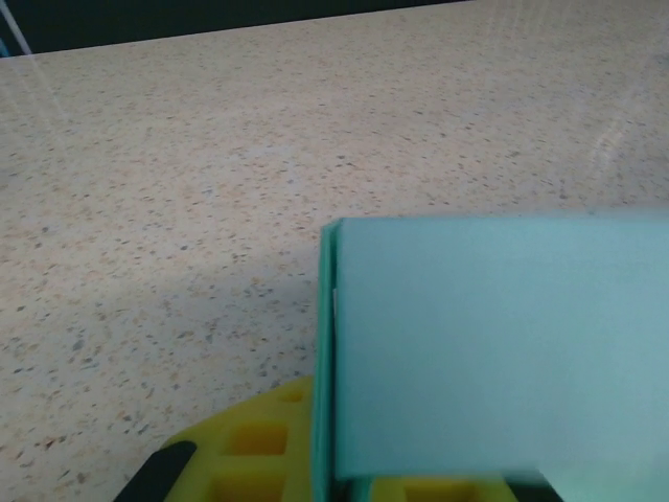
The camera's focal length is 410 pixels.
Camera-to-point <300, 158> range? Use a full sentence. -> From the viewpoint of this photo, point <300, 158> is 255 mm away.
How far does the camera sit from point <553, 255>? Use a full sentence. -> The camera sees point <553, 255> at a depth of 63 mm.
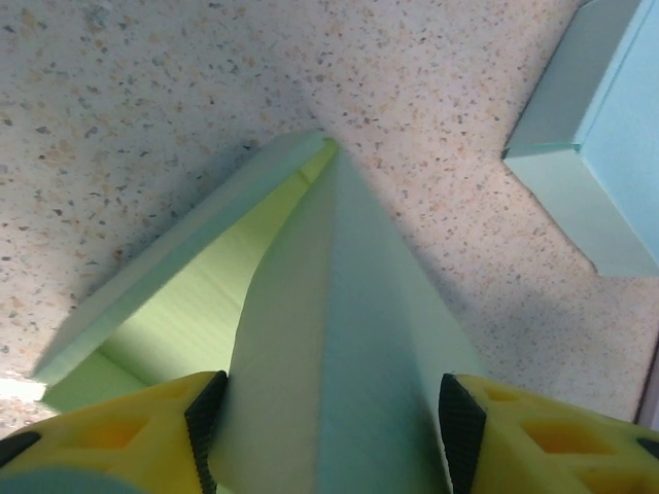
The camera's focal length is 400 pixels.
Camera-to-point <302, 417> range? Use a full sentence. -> From the viewpoint of this photo, point <302, 417> is 70 mm away.
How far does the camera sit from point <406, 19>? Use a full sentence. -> The camera sees point <406, 19> at a depth of 185 mm.
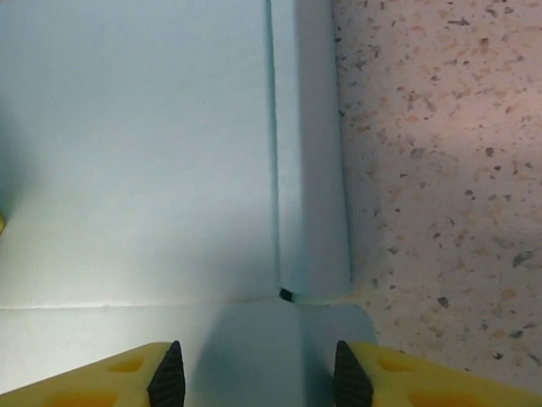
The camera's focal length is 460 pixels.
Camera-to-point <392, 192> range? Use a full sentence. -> From the viewpoint of this photo, point <392, 192> is 129 mm away.
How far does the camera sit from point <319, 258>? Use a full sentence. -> The camera sees point <319, 258> at a depth of 99 mm.
